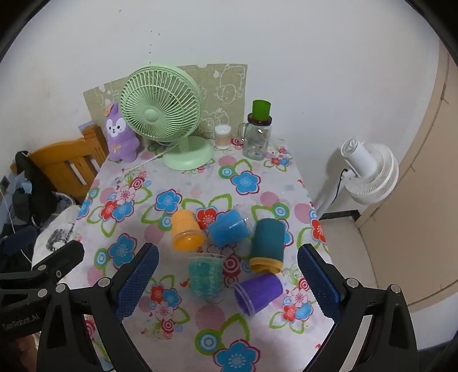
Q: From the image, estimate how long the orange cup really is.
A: 92 millimetres
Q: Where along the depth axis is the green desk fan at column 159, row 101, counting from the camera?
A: 315 millimetres
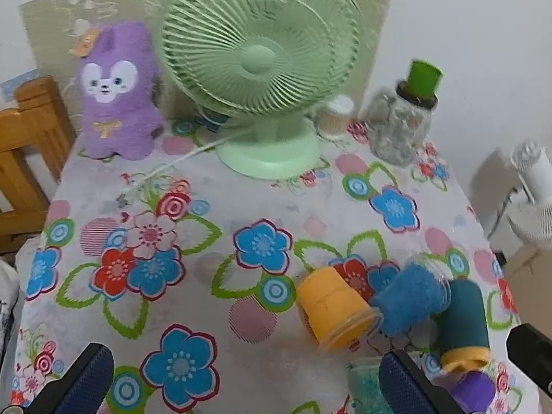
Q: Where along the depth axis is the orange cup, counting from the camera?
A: 298 millimetres
